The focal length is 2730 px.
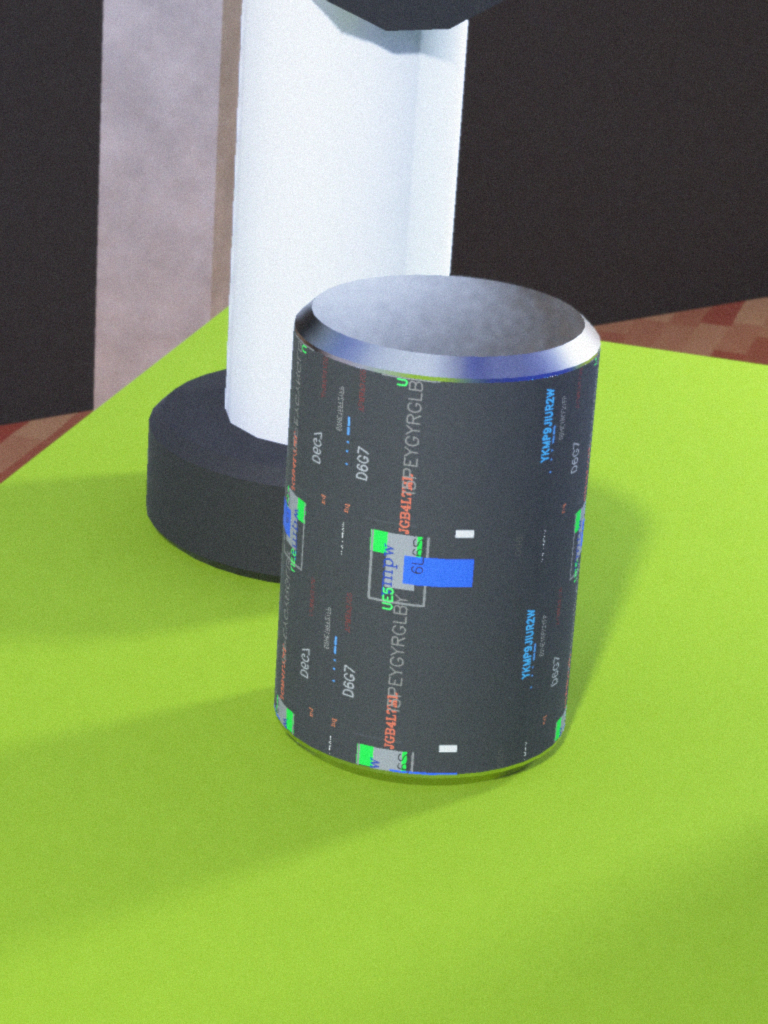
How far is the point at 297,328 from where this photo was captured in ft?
2.135

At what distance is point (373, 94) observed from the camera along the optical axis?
74.5 cm

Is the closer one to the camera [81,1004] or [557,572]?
[81,1004]

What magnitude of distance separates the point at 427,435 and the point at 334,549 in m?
0.040

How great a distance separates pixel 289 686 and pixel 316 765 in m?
0.021

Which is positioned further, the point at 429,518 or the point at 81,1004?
the point at 429,518

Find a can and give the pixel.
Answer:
(433,525)

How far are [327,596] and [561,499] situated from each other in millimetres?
61

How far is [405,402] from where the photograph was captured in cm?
62.7

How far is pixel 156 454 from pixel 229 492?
3.5 cm

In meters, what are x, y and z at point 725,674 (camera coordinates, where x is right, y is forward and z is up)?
(0.092, 0.739, -0.044)

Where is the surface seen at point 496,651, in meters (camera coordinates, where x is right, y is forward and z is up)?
(0.027, 0.652, -0.033)

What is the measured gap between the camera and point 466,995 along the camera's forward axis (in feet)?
1.889

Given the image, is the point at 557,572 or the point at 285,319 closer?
the point at 557,572

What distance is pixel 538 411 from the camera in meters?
0.634

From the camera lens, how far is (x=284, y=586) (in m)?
0.672

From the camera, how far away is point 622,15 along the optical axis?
4.101 metres

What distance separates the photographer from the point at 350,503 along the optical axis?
2.106 ft
